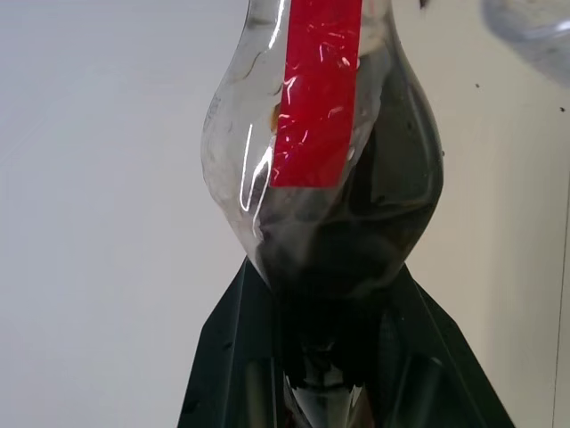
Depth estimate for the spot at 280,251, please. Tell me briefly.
About 6.3 centimetres.
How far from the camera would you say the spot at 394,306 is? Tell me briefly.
Roughly 6.6 centimetres.
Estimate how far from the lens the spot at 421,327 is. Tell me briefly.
Roughly 6.4 centimetres.
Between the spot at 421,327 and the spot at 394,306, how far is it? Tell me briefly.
Roughly 0.6 centimetres in a straight line.
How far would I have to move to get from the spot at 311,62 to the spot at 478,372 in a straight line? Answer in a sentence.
My estimate is 6.1 centimetres.
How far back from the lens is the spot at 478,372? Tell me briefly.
6.1 centimetres.
